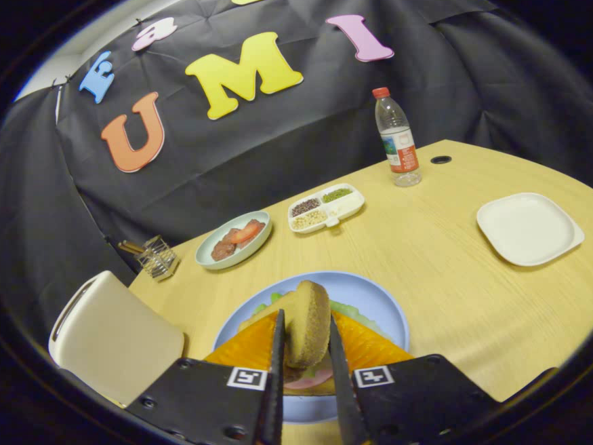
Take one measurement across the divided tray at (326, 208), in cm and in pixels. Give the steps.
Actual size: about 16.9 cm
Edge pixels: (288, 225), (362, 194)
Size in the image = sqrt((362 - 288)^2 + (225 - 194)^2) = 80 px
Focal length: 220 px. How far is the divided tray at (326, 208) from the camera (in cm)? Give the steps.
Distance from the camera = focal length * actual size / size in the image = 220 * 16.9 / 80 = 46.5 cm
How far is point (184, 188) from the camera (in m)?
0.700
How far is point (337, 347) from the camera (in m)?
0.090
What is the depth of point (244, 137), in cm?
66.5
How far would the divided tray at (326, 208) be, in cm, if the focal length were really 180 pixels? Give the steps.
Distance from the camera = focal length * actual size / size in the image = 180 * 16.9 / 80 = 38.0 cm
